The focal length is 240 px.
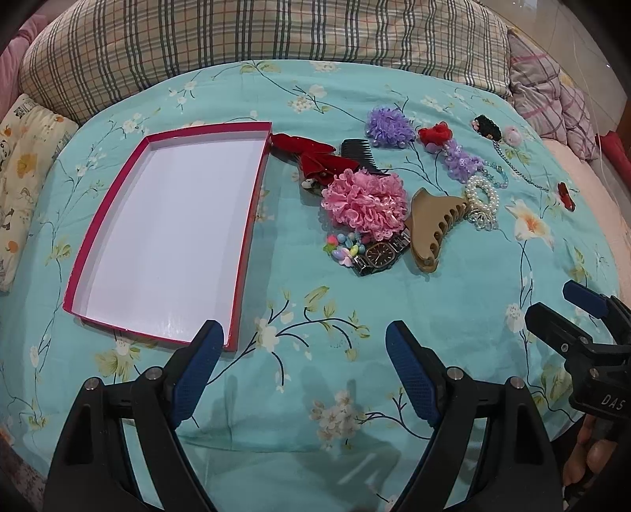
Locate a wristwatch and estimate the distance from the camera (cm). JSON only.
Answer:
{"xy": [378, 254], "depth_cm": 23.8}

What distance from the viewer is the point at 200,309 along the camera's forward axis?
0.658ft

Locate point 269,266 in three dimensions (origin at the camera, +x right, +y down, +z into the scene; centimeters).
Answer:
(-3.3, 0.7, 22.6)

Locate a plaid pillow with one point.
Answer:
[275,35]

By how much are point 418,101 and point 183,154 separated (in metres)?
0.419

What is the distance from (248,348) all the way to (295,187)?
18.5cm

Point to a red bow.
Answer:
[315,156]

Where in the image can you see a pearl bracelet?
[480,196]

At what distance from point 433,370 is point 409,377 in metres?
0.014

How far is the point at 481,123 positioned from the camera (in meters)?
0.323

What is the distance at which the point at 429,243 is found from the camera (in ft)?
0.676

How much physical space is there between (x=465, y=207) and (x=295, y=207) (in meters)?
0.201

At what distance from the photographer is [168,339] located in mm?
176

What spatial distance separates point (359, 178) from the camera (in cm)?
23.1

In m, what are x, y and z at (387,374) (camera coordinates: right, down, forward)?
(0.067, 0.093, 0.175)

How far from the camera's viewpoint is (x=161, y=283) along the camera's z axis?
210mm

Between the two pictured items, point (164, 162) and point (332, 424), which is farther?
point (164, 162)

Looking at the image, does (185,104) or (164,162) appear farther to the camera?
(185,104)

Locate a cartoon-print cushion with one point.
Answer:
(23, 177)

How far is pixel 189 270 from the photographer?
0.218m

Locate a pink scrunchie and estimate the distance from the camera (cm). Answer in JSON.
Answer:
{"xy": [364, 203], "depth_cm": 22.5}

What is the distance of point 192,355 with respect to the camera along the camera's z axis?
0.273ft

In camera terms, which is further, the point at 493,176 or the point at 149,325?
the point at 493,176
